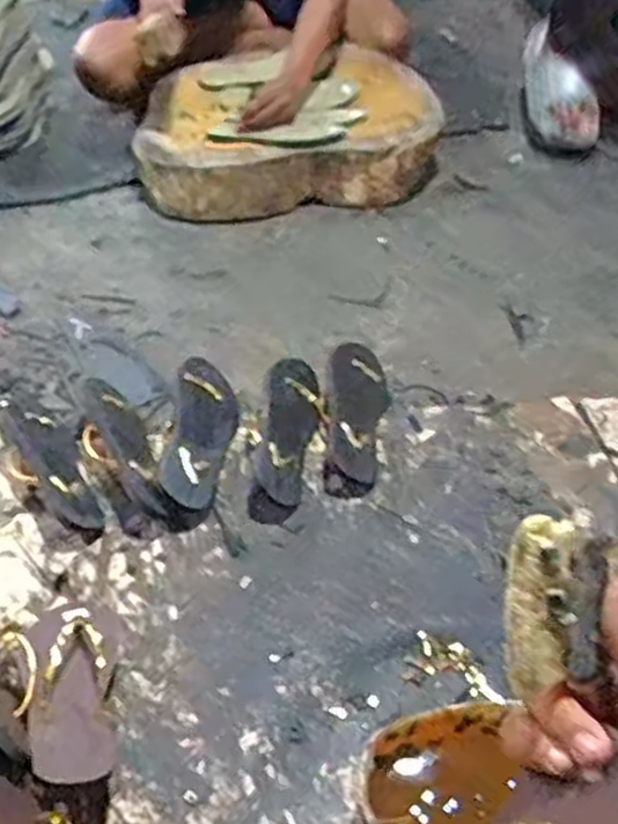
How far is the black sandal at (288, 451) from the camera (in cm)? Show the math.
Edges: (302, 360), (266, 525)
Physical size ≈ 20.4 cm
Size in the image = sqrt((302 - 266)^2 + (525 - 360)^2) = 169 px
Focal length ≈ 850 px
Depth = focal length * physical size / size in the image = 850 * 20.4 / 169 = 102.6 cm
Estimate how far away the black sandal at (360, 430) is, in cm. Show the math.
Edges: (360, 343), (352, 499)
Physical size ≈ 19.2 cm
Size in the image = sqrt((360 - 352)^2 + (499 - 343)^2) = 156 px
Depth = focal length * physical size / size in the image = 850 * 19.2 / 156 = 104.6 cm
